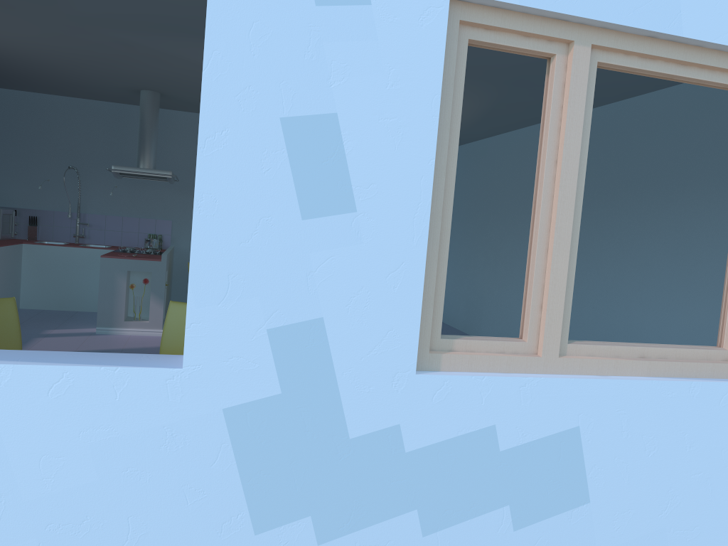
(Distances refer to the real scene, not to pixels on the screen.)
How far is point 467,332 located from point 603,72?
13.4 feet

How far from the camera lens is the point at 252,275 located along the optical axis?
1.96 meters

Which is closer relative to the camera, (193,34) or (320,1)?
(320,1)

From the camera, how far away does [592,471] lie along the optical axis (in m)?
2.34

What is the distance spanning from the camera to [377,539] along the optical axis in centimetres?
214

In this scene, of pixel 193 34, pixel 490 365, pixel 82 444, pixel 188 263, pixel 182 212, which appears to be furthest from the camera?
pixel 182 212

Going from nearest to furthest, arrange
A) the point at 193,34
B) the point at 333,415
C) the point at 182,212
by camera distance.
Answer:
1. the point at 333,415
2. the point at 193,34
3. the point at 182,212

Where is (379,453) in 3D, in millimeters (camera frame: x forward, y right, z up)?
(2119, 51, -608)

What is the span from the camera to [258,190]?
6.38 ft

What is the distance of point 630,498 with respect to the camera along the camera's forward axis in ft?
7.85

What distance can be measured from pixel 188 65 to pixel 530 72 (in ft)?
9.53

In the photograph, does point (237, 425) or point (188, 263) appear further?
point (188, 263)

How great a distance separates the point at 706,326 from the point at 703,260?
0.46m

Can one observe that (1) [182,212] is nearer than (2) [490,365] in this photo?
No

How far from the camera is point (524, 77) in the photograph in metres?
4.97

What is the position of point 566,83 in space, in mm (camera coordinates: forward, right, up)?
(2260, 727, 679)

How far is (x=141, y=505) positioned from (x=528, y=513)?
134 centimetres

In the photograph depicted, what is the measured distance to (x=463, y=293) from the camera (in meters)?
8.28

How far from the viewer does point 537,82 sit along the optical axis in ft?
16.7

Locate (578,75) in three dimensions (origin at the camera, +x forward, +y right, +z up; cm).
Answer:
(225, 77, 71)

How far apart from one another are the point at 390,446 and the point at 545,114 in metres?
1.30

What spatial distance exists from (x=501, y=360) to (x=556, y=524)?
2.13 ft

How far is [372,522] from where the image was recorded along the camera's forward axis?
2.13 metres
